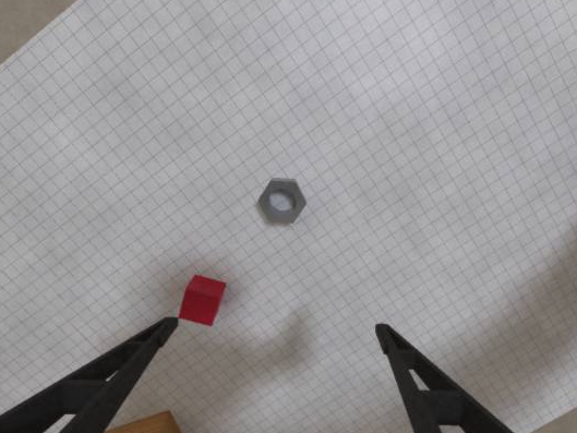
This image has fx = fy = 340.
### Could you estimate how far the point at (8,266) is from the camera? In centimeters, please. Roughly is fine.
29 cm.

### Quick sanity check: the nut at pixel (277,213) more than 10 cm out from the camera? Answer yes or no.
Yes.

### What depth would a depth sensor at the camera report for the block at pixel (202,300)? In centimeters, please. Roughly is fine.
27 cm.

### How far from the block at pixel (202,300) is the nut at pixel (277,213)? In centimeters, please. Roughly is fine.
9 cm.

### Find the depth of the point at (215,159). In centimeters, please. Roughly is fine.
27 cm.

### What depth does the camera see the point at (413,325) at? In centimeters, please. Roughly is fine.
30 cm.

